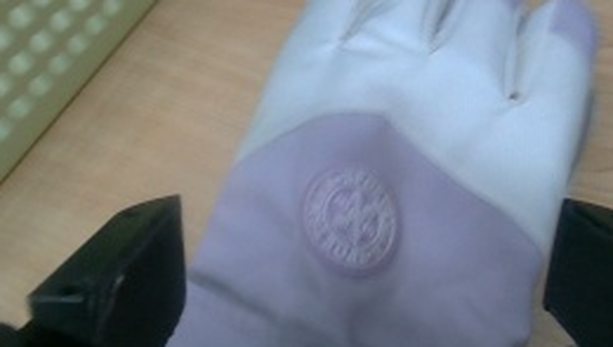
lens-to-top glove located at <383, 234> distance (cm) ... 13
more distant of pixel <3, 109> / pixel <482, 293> ... pixel <3, 109>
true distance pixel <482, 293> to the top glove located at <383, 234> (cm) ... 3
farther one between pixel <24, 149> and pixel <347, 215> ... pixel <24, 149>
pixel <38, 81> depth from viewpoint (cm) ... 26
pixel <404, 79> distance to camera (cm) ... 16
